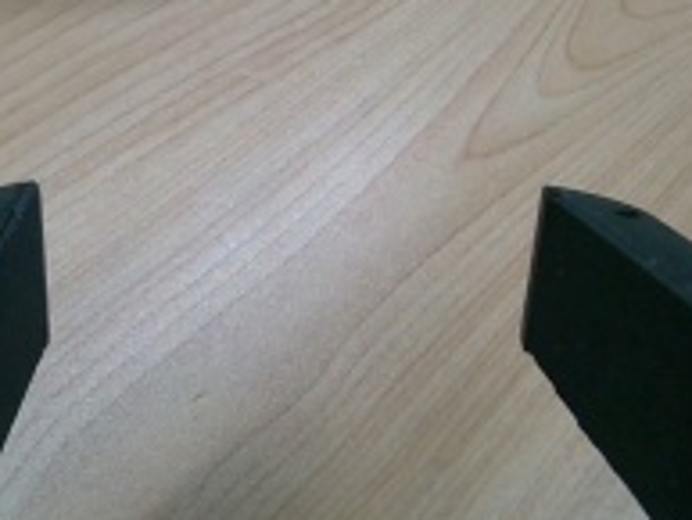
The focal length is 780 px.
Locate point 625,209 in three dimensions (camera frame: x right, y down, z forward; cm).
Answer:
(3.1, -0.6, 9.5)

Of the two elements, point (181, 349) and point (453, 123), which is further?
point (453, 123)

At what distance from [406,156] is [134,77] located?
68 mm

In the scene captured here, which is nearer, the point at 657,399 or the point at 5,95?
the point at 657,399

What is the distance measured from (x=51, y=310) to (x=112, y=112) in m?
0.054

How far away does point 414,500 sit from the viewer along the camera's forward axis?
0.137m

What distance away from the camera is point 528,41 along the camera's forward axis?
0.210 m

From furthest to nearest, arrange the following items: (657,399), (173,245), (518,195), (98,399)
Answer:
(518,195), (173,245), (98,399), (657,399)

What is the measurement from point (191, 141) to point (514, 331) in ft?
0.259

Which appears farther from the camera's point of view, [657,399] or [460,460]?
[460,460]

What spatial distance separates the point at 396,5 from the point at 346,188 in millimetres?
67

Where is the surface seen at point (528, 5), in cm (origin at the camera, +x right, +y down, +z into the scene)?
(4.9, -7.0, 21.9)

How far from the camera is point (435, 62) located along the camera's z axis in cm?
20.0

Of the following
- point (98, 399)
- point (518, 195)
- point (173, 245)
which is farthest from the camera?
point (518, 195)

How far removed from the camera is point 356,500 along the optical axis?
0.135 m

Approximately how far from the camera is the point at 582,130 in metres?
0.193

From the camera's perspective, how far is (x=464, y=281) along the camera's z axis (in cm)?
16.3

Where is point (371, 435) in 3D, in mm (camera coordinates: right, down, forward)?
(4, 30, 142)

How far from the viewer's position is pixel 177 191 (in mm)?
164

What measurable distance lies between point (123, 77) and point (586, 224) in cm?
12.6

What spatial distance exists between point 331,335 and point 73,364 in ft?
0.160

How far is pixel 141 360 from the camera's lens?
141 millimetres

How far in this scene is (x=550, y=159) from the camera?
0.610ft
